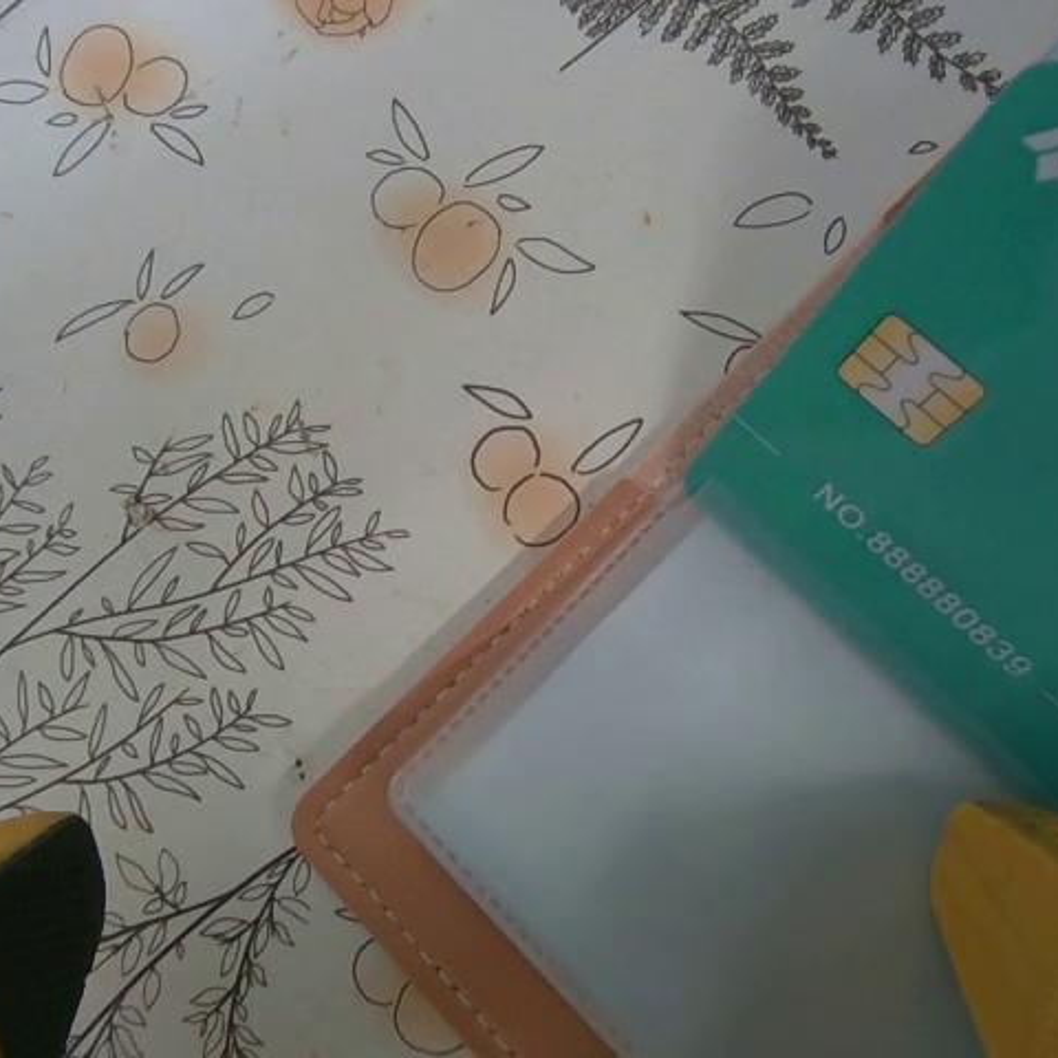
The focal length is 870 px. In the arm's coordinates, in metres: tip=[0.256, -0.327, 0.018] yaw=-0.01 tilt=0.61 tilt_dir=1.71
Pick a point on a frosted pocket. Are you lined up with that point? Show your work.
Frosted pocket: pixel (728, 794)
Spot straight below the gripper: (519, 845)
Error right in the picture ≈ 0.024 m
Error up in the picture ≈ 0.006 m
Picture right, in the arm's axes = (cos(yaw), sin(yaw)) = (cos(-0.01), sin(-0.01)) = (1.000, -0.010)
Picture up, in the arm's axes = (-sin(yaw), cos(yaw)) = (0.010, 1.000)
Move = error right × picture right + error up × picture up = 0.024 × (1.000, -0.010) + 0.006 × (0.010, 1.000) = (0.024, 0.006) m
Goal = tip + move = (0.256, -0.327) + (0.024, 0.006) = (0.280, -0.321) m
Distance to move = √(0.024² + 0.006²) = 0.025 m
Lined up (within 0.02 m)? 0.025 ≥ 0.02, so no
